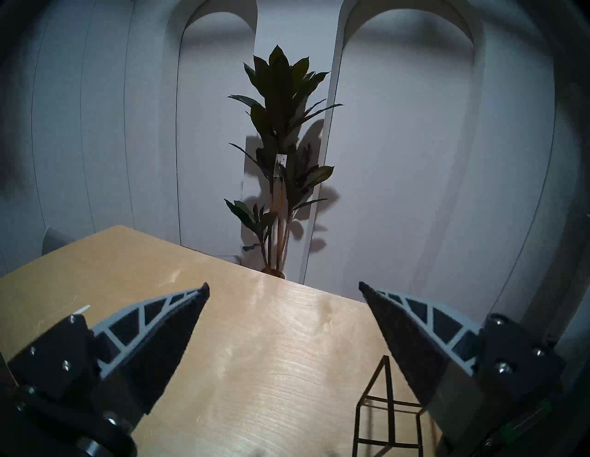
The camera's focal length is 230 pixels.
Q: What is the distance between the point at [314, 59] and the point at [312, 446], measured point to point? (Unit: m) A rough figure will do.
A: 1.52
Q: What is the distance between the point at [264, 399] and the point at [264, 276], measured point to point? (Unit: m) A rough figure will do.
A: 0.34
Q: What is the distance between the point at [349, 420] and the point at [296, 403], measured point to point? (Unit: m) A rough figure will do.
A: 0.09
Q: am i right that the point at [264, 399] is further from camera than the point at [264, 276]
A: No
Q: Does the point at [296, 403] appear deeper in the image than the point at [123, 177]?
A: No
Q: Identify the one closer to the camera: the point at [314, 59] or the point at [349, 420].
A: point at [349, 420]
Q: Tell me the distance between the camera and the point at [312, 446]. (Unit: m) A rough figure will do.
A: 0.27
